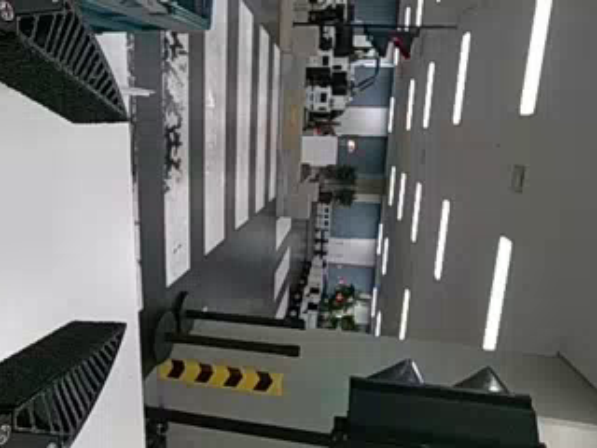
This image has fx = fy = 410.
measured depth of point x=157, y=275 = 2.432 m
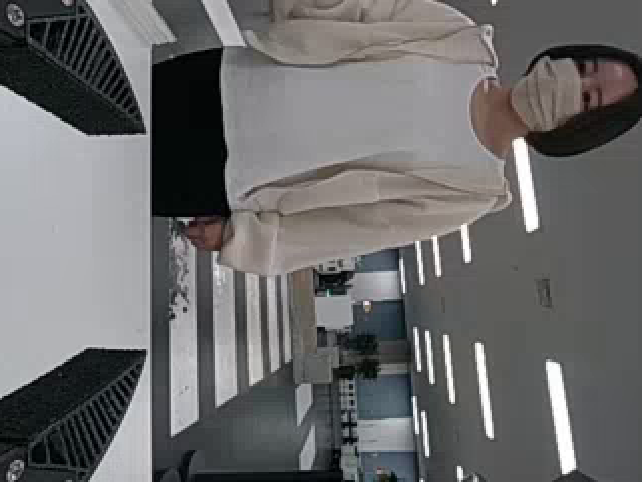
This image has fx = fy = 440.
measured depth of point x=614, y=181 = 2.805 m
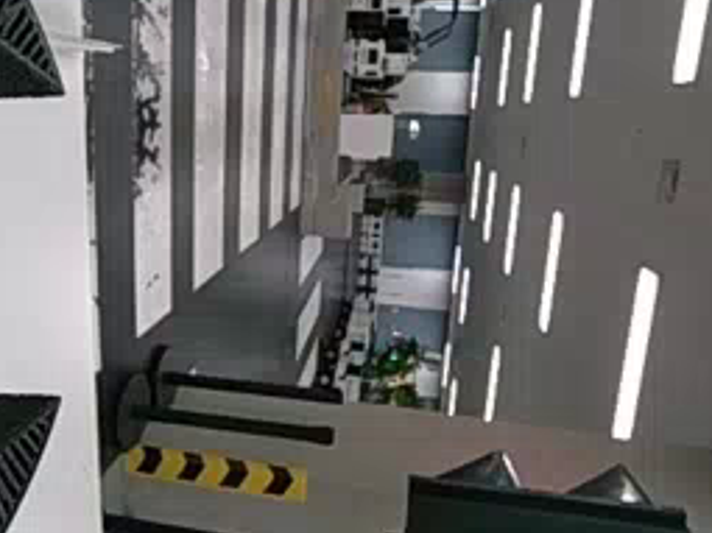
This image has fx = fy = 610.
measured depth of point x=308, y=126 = 6.607 m
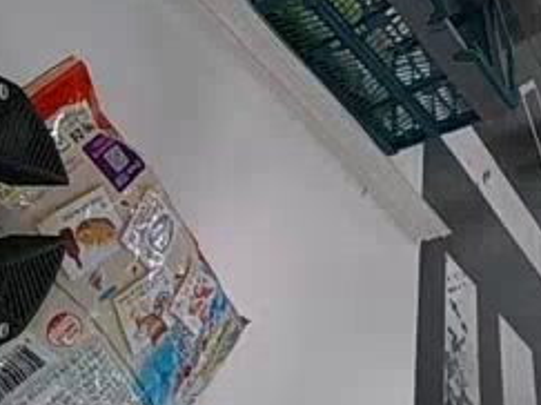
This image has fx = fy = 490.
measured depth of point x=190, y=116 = 0.401 m
